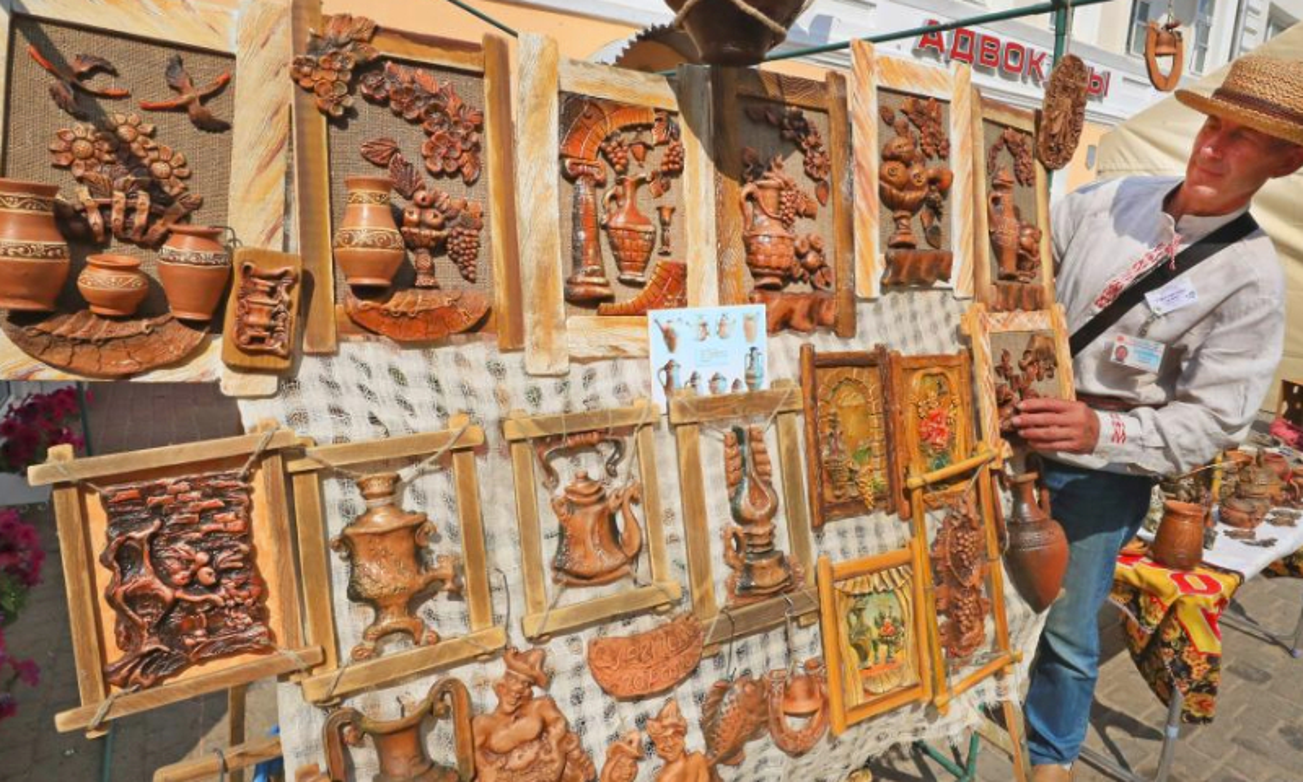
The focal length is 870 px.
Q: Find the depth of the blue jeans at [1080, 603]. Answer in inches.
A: It's roughly 76.9 in from the lens.
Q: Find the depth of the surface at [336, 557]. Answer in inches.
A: It's roughly 48.1 in from the lens.
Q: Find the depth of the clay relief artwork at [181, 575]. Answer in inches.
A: It's roughly 44.5 in from the lens.
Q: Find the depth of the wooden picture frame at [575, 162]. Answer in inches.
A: It's roughly 53.3 in from the lens.
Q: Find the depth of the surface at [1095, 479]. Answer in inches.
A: It's roughly 74.9 in from the lens.
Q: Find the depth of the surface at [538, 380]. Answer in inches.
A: It's roughly 53.3 in from the lens.
